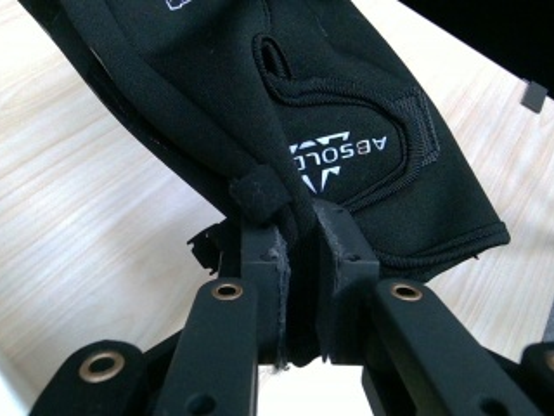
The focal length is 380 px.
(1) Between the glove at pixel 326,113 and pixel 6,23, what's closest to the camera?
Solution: glove at pixel 326,113
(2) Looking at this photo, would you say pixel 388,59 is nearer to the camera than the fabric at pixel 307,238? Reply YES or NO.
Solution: NO
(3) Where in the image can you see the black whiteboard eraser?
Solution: no black whiteboard eraser in this image
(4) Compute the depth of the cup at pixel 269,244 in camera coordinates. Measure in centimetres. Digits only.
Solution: cup not found
